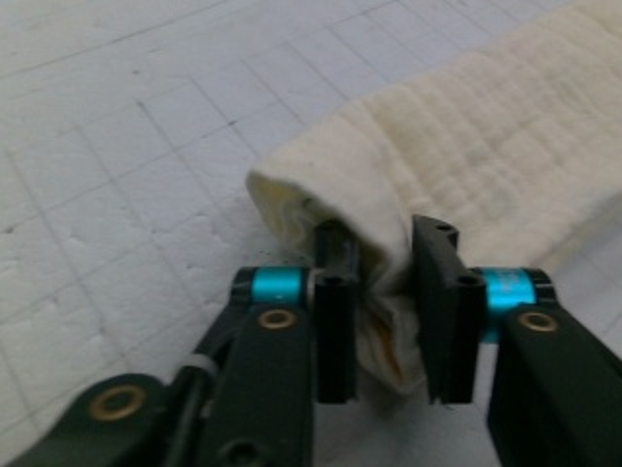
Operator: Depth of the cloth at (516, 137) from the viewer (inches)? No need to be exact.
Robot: 5
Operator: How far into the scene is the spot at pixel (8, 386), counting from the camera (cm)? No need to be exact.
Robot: 10
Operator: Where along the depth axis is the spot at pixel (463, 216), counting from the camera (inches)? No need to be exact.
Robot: 4
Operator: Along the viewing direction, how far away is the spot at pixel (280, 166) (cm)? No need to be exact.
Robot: 10
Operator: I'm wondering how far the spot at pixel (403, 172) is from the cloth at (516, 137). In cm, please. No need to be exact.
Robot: 5
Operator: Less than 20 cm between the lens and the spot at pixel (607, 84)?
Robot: Yes
